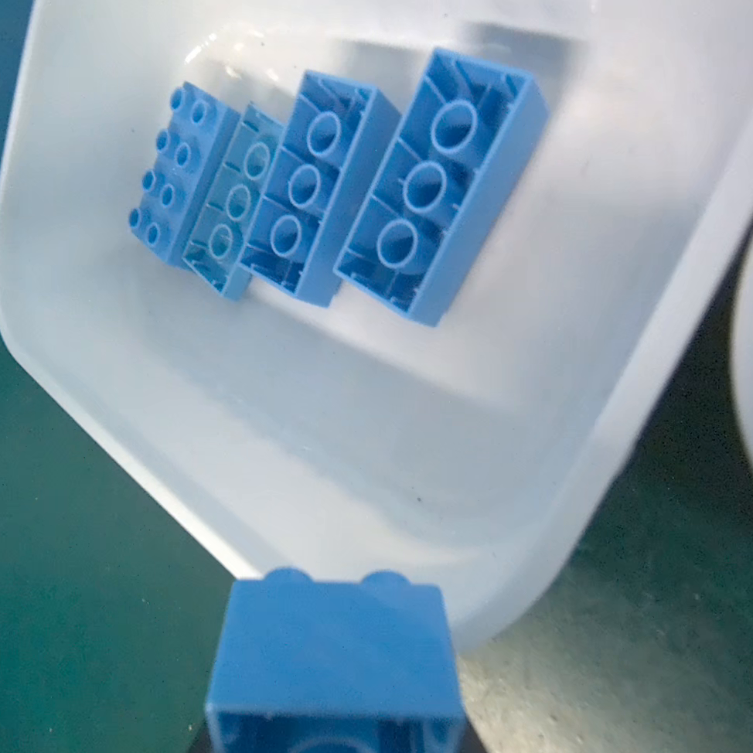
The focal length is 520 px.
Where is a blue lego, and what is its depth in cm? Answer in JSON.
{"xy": [334, 690], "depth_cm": 6.5}
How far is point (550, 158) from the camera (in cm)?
14.7
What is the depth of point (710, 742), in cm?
12.9
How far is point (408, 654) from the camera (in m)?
0.069
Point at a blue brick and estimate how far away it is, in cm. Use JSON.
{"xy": [344, 117], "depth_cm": 16.7}
